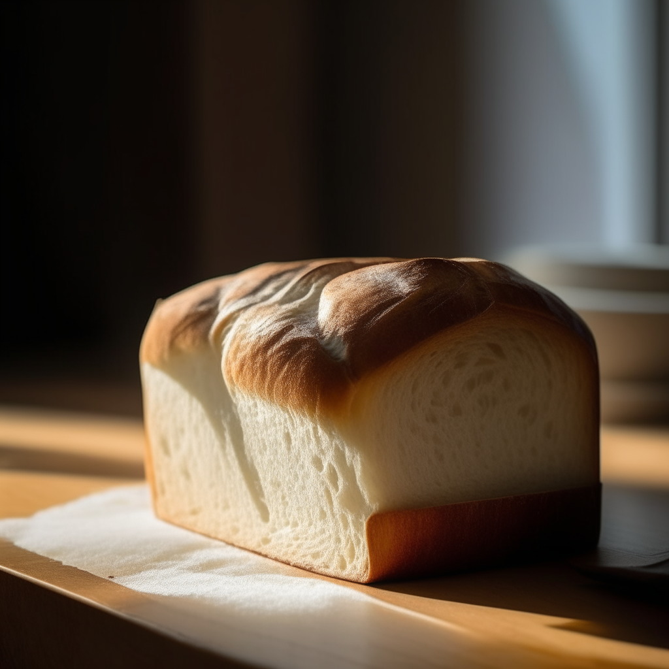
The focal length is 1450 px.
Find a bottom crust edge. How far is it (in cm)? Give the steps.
Position in the image: (481, 533)
Endpoints: (368, 549), (600, 515)
Size in the image = sqrt((600 - 368)^2 + (549 - 515)^2) = 234 px
Physical size: about 9.5 cm
Distance from the camera = focal length * physical size / size in the image = 1450 * 9.5 / 234 = 58.9 cm
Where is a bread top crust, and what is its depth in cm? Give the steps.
Position in the image: (337, 321)
Endpoints: (143, 344), (558, 298)
Size in the image = sqrt((558 - 143)^2 + (344 - 298)^2) = 418 px
Physical size: about 17.4 cm
Distance from the camera = focal length * physical size / size in the image = 1450 * 17.4 / 418 = 60.4 cm
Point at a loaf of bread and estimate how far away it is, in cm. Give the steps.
Position in the image: (374, 415)
Endpoints: (144, 398), (595, 432)
Size in the image = sqrt((595 - 144)^2 + (432 - 398)^2) = 452 px
Physical size: about 19.0 cm
Distance from the camera = focal length * physical size / size in the image = 1450 * 19.0 / 452 = 61.0 cm
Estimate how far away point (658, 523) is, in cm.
66.9
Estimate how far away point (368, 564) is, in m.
0.572
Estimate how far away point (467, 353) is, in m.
0.603
